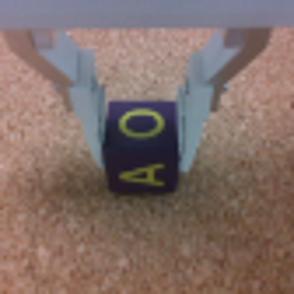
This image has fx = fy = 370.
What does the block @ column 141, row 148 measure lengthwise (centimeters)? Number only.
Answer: 4.6
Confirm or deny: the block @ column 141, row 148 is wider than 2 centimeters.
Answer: yes
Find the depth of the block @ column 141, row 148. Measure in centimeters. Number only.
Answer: 16.8
